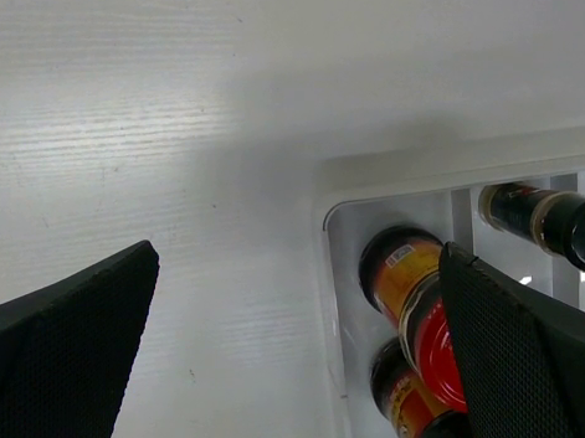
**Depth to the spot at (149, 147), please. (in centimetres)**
I'd say 32.7 cm.

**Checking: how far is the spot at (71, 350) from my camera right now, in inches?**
About 3.9 in.

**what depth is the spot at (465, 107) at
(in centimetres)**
Approximately 34.5 cm.

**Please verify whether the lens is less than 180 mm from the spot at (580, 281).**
No

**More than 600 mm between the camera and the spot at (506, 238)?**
No

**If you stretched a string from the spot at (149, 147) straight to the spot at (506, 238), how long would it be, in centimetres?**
~26.9 cm

